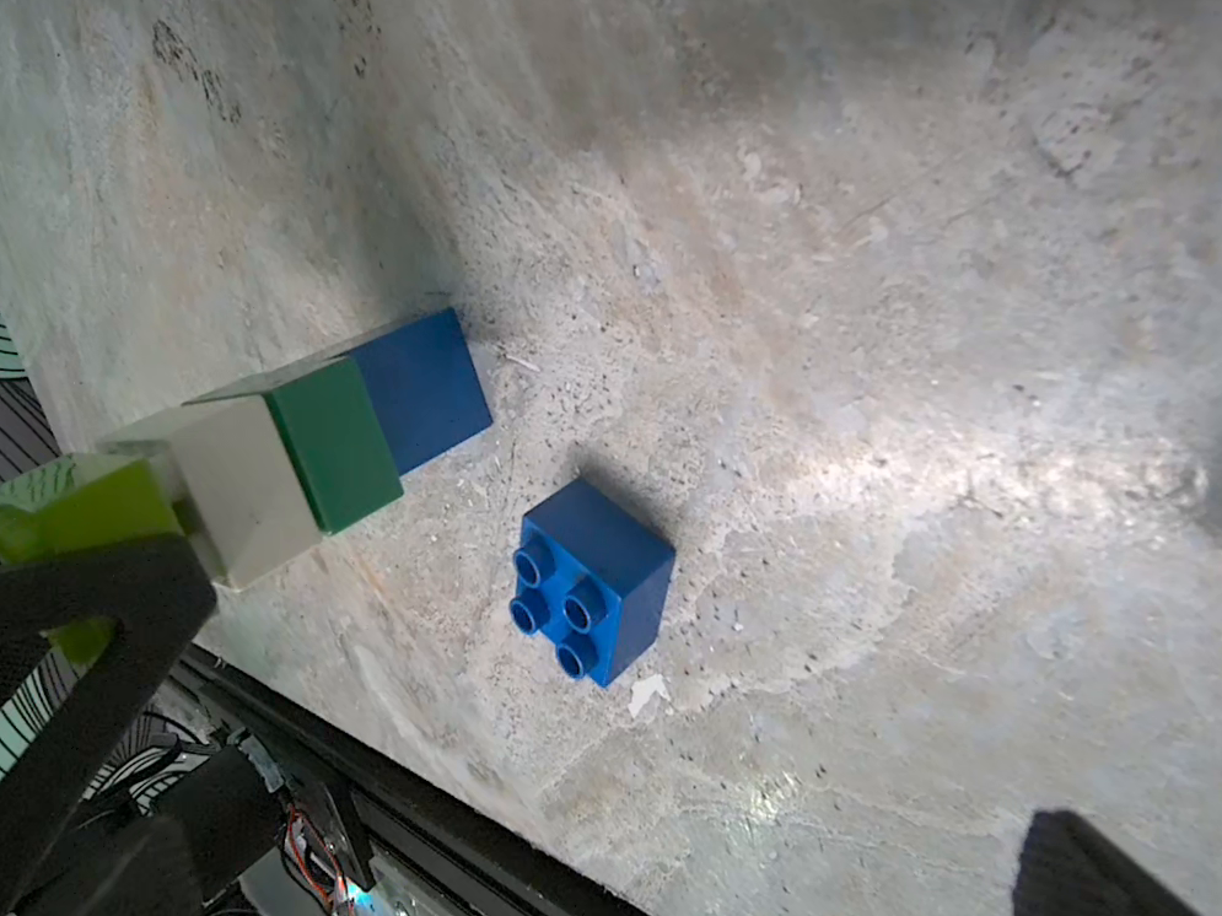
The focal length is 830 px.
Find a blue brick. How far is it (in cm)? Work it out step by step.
Pixel: (590, 565)
Edges: (544, 637), (634, 519)
Apparent size = √((634 - 544)² + (637 - 519)²) = 148 px
Physical size ≈ 3.6 cm
Distance = focal length · physical size / apparent size = 830 · 3.6 / 148 = 20.2 cm
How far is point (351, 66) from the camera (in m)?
0.21
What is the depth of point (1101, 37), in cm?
10.3
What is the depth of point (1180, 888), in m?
0.13
